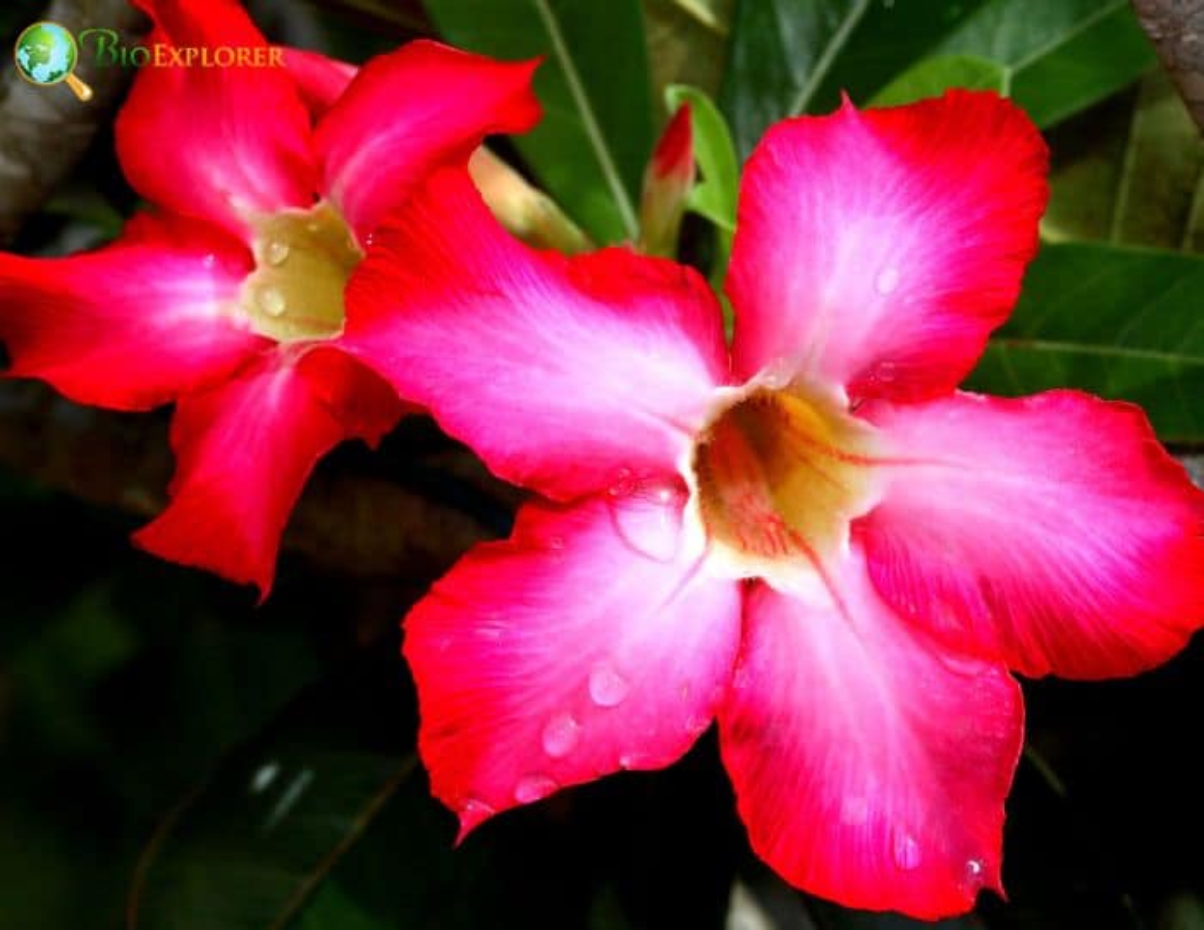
**Question:** How wide do my fingers need to spread to hold the flower center tube near <783, 480>? Tell me briefly.
**Answer:** Roughly 0.013 m.

**Question:** For the unopened bud near <668, 186> and the flower petal near <535, 342>, whose distance to the camera is larger? Tell me briefly.
**Answer:** The unopened bud, by depth.

**Question:** What's the real length of the flower petal near <535, 342>, longest dimension? Tell me briefly.
**Answer:** Around 0.026 m, longest side.

